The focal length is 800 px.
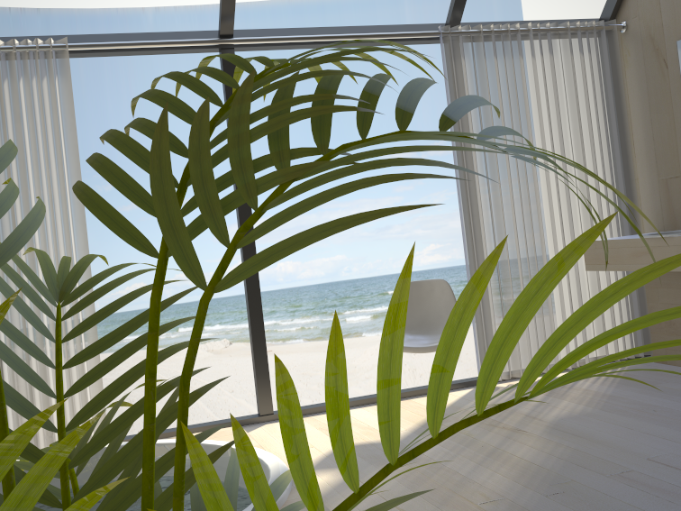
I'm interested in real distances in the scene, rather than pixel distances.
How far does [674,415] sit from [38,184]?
10.4 ft

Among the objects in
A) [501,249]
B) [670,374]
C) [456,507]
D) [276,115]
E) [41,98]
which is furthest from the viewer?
[670,374]

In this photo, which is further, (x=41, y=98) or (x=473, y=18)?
(x=473, y=18)

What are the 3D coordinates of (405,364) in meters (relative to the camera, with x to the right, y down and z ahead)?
(1.21, 2.03, 15.04)

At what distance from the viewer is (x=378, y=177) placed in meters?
0.52

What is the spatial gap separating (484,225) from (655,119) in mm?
1233

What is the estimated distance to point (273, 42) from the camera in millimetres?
4273

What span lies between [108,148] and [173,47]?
407 inches

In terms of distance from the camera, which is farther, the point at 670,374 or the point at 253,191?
the point at 670,374

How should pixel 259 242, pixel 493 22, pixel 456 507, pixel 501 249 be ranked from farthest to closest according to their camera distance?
1. pixel 259 242
2. pixel 493 22
3. pixel 456 507
4. pixel 501 249

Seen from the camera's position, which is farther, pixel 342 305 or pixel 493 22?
pixel 342 305

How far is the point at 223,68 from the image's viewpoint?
4303 mm

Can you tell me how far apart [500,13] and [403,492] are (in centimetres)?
1343

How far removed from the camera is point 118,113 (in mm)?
14044

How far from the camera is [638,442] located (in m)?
3.31

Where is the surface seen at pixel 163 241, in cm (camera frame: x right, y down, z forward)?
(-14, -1, 64)

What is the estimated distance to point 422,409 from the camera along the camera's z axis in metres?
4.28

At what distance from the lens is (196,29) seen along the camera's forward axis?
14.5 m

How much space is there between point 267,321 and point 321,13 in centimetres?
584

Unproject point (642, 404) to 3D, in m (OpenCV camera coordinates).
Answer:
(1.44, 0.71, 3.93)

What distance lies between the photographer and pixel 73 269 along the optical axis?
34.3 inches

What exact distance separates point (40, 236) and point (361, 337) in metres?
11.3

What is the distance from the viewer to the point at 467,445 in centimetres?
350
